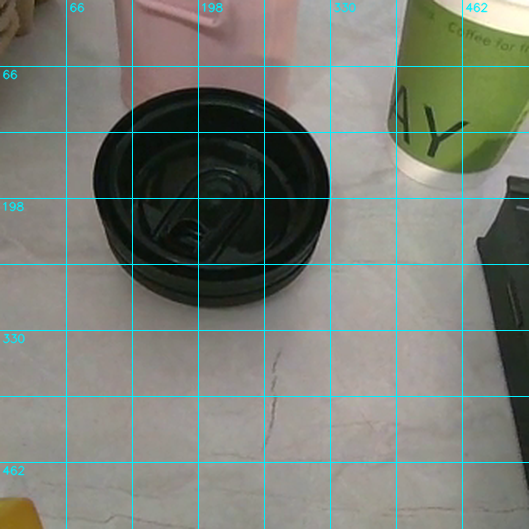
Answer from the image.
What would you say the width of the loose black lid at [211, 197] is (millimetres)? To fit around the loose black lid at [211, 197], the fingers should spread 88 mm.
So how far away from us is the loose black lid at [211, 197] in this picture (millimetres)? The loose black lid at [211, 197] sits 256 mm from the camera.
